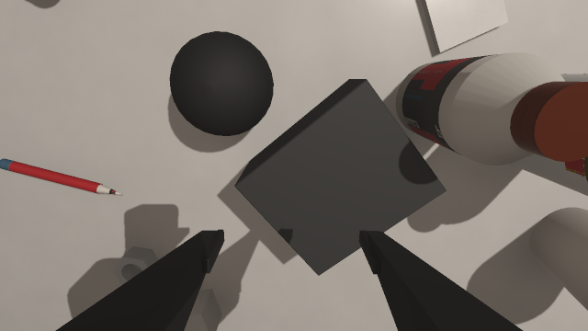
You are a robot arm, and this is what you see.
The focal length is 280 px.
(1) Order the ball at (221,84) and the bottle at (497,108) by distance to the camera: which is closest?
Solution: The bottle.
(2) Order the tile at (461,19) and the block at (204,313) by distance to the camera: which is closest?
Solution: The tile.
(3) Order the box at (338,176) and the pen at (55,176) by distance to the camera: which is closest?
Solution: The box.
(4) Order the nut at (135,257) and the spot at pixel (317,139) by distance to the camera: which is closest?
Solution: The spot at pixel (317,139).
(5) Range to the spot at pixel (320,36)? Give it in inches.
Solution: Approximately 8.3 in.
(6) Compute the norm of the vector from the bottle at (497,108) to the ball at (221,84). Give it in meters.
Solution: Approximately 0.136 m.
